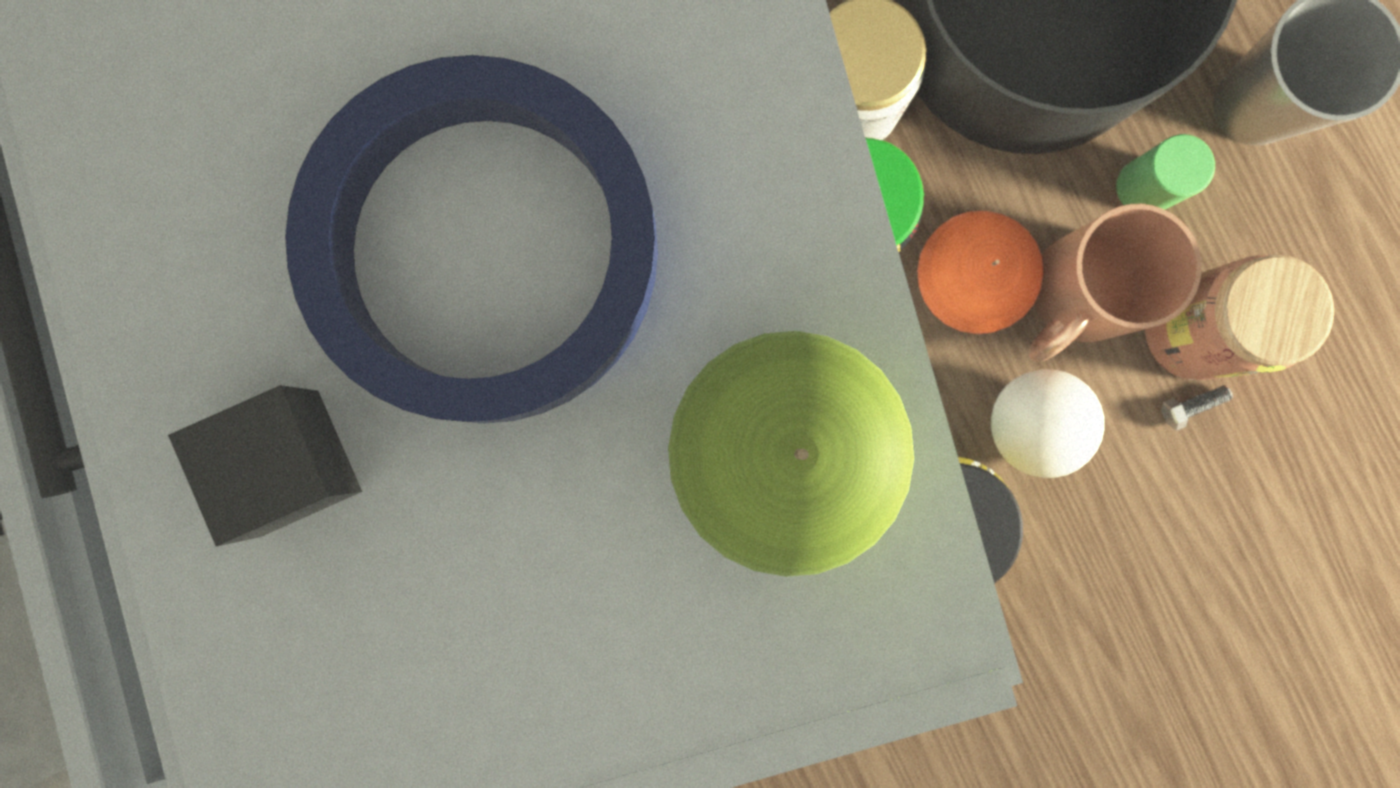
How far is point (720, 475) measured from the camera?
0.29 m

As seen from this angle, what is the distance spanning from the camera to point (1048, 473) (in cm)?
78.9

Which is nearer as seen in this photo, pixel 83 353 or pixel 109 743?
pixel 83 353

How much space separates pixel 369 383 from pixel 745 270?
4.32 inches

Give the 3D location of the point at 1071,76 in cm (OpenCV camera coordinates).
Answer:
(26.2, -22.4, 84.7)

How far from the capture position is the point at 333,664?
34.2 centimetres

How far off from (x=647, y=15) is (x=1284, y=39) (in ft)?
2.04

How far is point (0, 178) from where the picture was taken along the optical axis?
0.48 meters

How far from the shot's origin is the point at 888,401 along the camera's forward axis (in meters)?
0.30

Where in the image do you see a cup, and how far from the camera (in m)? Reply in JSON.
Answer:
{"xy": [1316, 67], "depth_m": 0.814}

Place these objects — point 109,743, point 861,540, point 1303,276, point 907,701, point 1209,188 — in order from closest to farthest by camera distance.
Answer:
point 861,540 → point 907,701 → point 109,743 → point 1303,276 → point 1209,188

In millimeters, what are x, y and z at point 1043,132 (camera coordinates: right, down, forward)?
(225, -171, 785)

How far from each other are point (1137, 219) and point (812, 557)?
22.06 inches

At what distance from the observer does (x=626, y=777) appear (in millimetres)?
340

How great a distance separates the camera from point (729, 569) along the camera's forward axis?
0.34 meters

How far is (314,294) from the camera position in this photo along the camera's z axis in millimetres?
322

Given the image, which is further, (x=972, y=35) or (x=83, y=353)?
(x=972, y=35)

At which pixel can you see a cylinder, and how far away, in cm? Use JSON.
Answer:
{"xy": [1167, 173], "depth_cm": 77.9}

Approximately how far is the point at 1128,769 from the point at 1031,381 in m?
0.28
